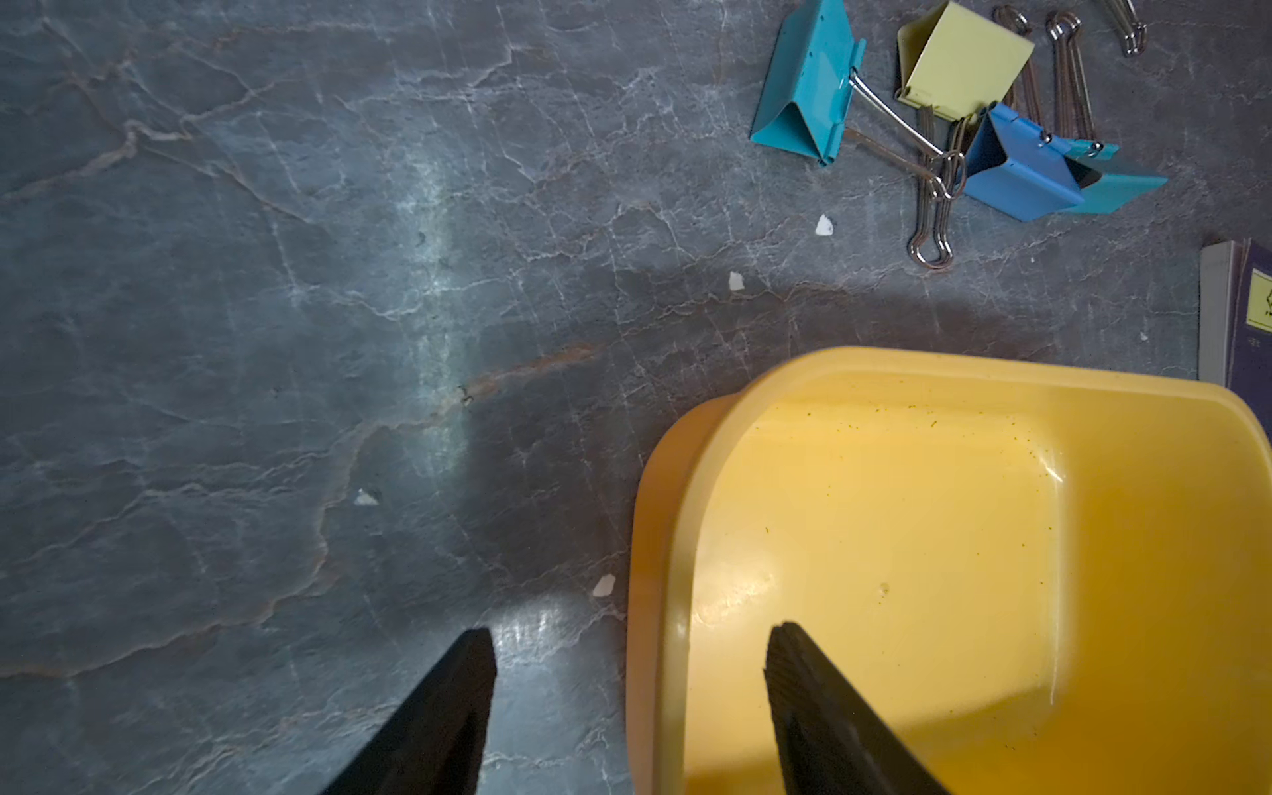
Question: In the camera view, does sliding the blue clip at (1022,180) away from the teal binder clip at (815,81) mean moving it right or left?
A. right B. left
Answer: A

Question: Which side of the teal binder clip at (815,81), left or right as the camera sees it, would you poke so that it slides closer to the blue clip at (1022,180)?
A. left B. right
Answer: A

